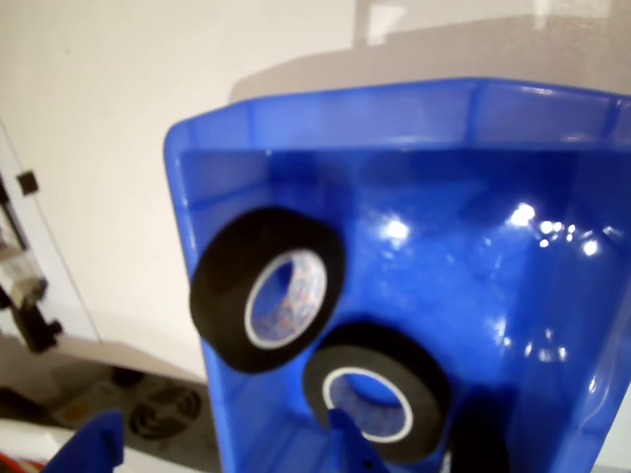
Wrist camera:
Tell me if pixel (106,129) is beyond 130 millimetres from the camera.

yes

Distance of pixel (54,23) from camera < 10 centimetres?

no

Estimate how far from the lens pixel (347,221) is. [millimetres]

Roughly 152 millimetres.

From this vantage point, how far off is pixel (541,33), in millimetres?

95 millimetres from the camera.

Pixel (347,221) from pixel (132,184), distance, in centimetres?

Estimated: 19.8 centimetres.

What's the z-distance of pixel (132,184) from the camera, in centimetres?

21.8 centimetres.

